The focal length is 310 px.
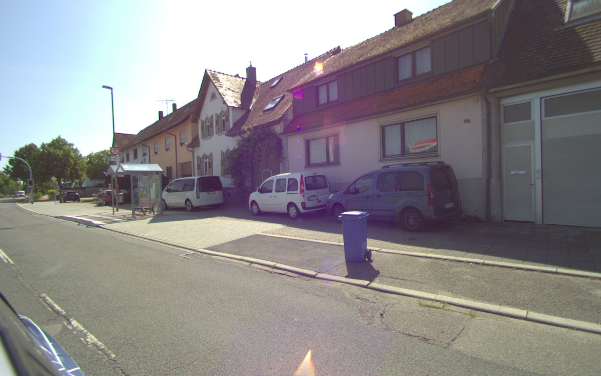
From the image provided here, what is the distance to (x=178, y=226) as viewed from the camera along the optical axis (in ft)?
39.0

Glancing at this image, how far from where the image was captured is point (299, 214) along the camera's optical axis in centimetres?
1200

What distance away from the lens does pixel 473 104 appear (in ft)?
30.8

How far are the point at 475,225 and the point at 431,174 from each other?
5.88ft

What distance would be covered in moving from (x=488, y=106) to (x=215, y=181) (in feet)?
46.7

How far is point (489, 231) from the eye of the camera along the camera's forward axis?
7.52m

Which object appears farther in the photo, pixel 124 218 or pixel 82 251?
pixel 124 218

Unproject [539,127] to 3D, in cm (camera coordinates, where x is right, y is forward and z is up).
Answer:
(659, 844, 157)

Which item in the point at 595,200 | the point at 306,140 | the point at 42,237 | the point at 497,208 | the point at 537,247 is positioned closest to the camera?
the point at 537,247

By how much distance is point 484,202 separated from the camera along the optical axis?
9218mm

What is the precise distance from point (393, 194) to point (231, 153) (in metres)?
12.0

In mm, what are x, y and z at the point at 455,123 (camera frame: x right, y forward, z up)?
(5001, 9803, 1941)

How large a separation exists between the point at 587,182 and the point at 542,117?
191cm

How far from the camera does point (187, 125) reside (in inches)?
1040

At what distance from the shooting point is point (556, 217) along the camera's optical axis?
8.30m

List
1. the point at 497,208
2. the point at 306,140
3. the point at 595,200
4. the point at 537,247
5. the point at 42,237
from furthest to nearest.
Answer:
the point at 306,140 > the point at 42,237 > the point at 497,208 > the point at 595,200 > the point at 537,247

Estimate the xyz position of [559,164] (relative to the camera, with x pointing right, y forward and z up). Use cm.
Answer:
(693, 821, 58)

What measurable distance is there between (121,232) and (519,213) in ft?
43.1

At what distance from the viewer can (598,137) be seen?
7.61m

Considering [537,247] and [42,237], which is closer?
[537,247]

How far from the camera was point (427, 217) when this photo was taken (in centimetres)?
820

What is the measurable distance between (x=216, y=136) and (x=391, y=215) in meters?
16.4

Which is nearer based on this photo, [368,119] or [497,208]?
[497,208]
